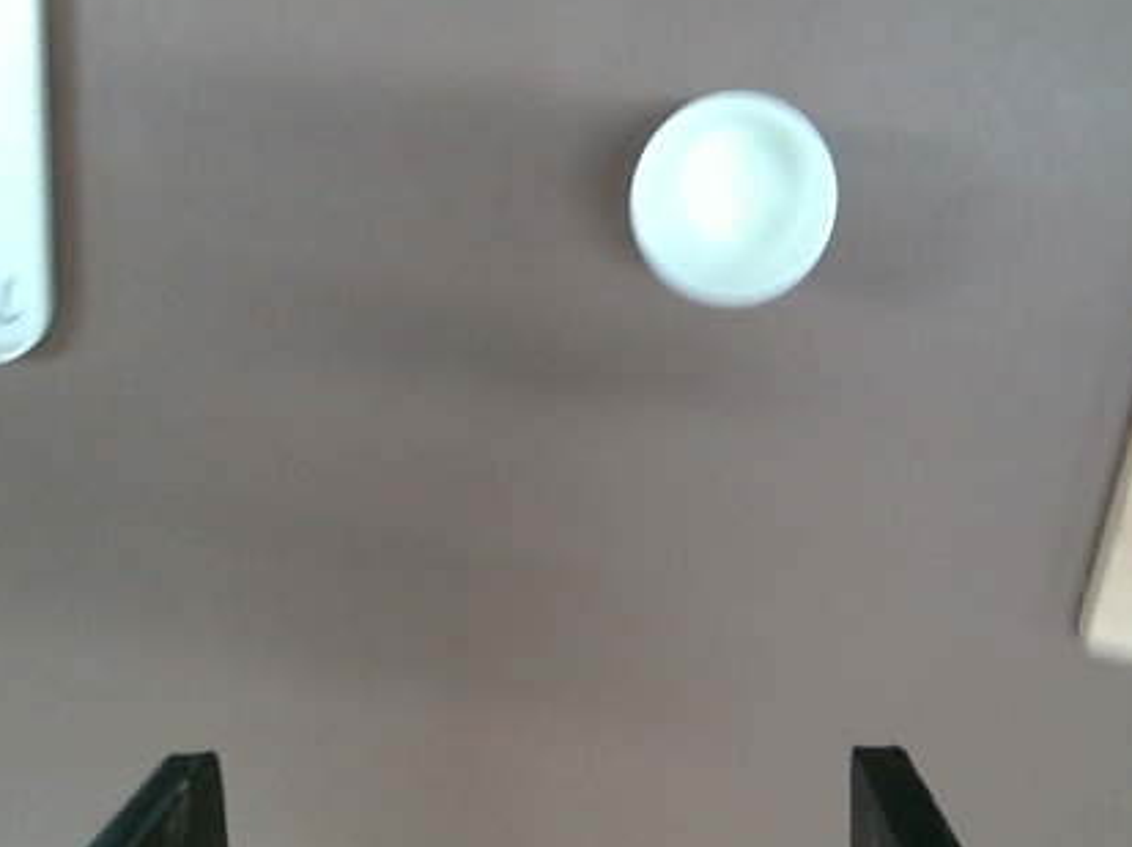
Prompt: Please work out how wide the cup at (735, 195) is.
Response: 7.8 cm

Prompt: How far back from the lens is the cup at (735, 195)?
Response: 41.1 cm

